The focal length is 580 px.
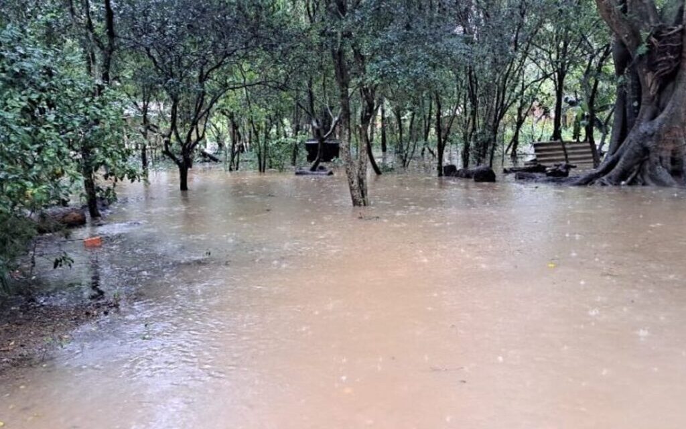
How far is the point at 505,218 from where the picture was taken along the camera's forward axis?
8906mm

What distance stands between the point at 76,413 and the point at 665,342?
3.73 metres

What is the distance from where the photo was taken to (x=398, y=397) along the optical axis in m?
3.27

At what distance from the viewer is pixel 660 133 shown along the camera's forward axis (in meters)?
11.8

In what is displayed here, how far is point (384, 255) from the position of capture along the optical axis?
671cm

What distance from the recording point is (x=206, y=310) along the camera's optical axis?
16.3 ft

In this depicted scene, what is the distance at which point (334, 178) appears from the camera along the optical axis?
1650 cm

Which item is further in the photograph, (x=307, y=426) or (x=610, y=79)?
(x=610, y=79)

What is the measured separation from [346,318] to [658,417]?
2.28 meters

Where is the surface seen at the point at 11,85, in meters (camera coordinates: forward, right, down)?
(4.75, -2.71, -1.06)

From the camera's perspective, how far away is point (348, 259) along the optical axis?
6.57 m

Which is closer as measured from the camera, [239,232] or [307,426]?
[307,426]

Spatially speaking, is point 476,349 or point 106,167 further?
point 106,167

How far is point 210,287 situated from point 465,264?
2650 millimetres

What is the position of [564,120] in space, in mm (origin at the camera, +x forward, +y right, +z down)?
(24641, 9405, -3998)

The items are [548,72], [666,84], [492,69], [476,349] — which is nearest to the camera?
[476,349]

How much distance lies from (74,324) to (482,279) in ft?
11.9

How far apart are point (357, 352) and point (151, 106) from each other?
57.6 ft

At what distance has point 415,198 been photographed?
11.7 meters

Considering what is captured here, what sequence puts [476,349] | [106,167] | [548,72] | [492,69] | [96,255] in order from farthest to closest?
[548,72] > [492,69] > [96,255] > [106,167] > [476,349]

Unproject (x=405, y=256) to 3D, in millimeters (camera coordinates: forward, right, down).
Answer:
(6648, 718, 480)

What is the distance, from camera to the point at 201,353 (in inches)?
159

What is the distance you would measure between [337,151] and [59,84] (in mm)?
18059
